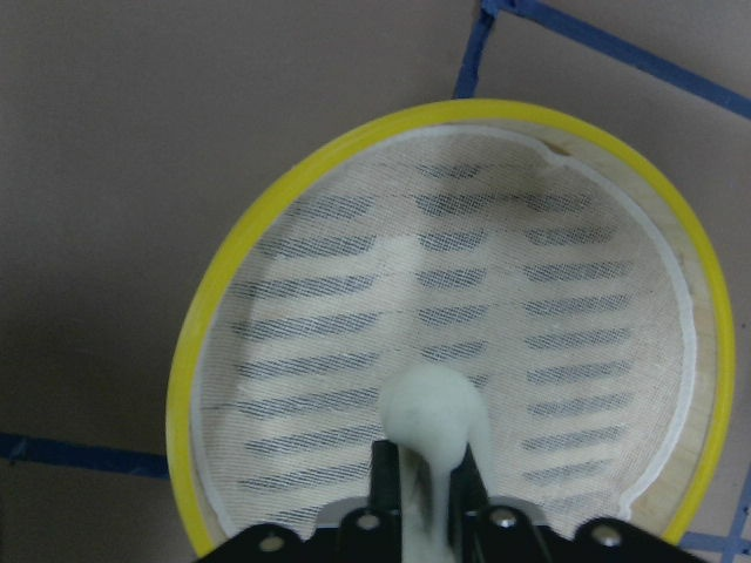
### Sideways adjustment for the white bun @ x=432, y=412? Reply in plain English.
For the white bun @ x=432, y=412: 0.004 m to the right.

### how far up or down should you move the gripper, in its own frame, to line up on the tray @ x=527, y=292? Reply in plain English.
Estimate: 0.045 m up.

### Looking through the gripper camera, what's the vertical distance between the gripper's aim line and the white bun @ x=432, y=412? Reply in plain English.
Go 0.018 m up.

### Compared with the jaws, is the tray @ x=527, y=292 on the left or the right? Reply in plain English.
right

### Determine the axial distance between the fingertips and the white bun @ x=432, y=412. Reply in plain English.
Roughly 0.006 m.

